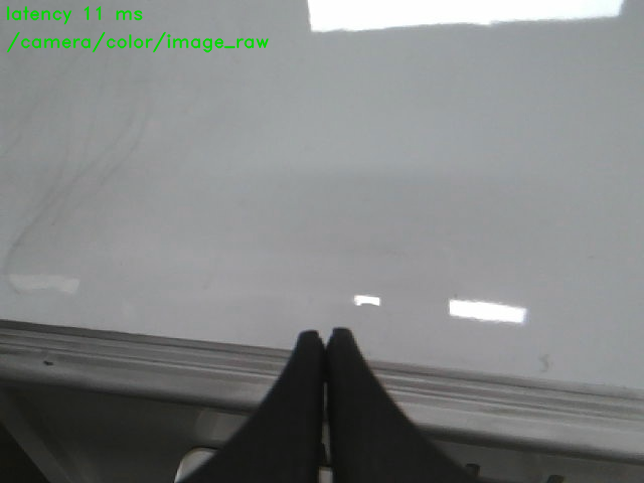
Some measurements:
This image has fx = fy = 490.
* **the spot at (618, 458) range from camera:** 5.9 inches.
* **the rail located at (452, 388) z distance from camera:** 6.2 inches.
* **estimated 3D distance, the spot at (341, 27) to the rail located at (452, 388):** 5.0 inches.
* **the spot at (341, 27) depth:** 6.8 inches.
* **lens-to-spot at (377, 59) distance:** 6.7 inches.
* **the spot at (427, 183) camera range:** 6.5 inches.
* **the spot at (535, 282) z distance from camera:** 6.2 inches.
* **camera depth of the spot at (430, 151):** 6.6 inches.
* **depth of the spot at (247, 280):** 6.8 inches.
